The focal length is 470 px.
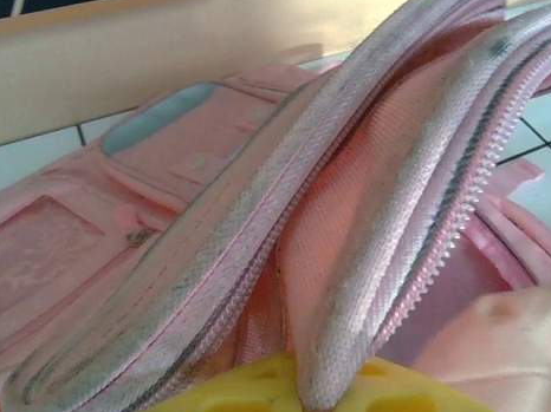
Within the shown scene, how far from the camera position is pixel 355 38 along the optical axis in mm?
502

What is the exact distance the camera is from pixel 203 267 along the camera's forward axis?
9.6 cm

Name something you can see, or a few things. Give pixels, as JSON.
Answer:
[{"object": "student bag", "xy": [205, 239]}, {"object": "pouch", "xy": [548, 368]}]

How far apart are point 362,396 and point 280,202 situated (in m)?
0.04

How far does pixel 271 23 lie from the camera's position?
0.44 metres

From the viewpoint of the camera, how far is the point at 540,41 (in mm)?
84

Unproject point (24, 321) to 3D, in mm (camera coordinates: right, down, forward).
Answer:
(-170, 78, 322)

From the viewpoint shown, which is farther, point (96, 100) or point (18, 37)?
point (96, 100)

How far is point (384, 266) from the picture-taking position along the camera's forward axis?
7.6 centimetres

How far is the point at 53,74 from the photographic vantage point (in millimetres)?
393

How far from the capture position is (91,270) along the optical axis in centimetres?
33.3

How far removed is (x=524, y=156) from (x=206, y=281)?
0.42 m

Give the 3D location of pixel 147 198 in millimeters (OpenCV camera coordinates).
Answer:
(-98, -5, 365)

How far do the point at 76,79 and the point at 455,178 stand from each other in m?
0.40

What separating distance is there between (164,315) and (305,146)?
4.6cm

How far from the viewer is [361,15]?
481 millimetres

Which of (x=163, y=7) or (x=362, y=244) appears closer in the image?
(x=362, y=244)

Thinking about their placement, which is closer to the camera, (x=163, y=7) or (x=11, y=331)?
(x=11, y=331)
